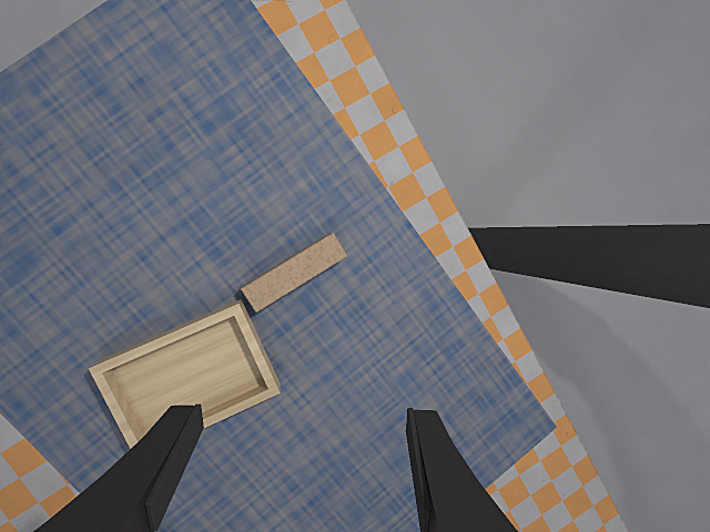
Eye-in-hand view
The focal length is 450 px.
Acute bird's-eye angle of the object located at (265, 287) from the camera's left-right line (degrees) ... 31
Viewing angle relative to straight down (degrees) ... 11
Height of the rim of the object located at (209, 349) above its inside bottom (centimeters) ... 1.7
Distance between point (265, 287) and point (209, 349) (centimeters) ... 7.0
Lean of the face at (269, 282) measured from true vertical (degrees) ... 89
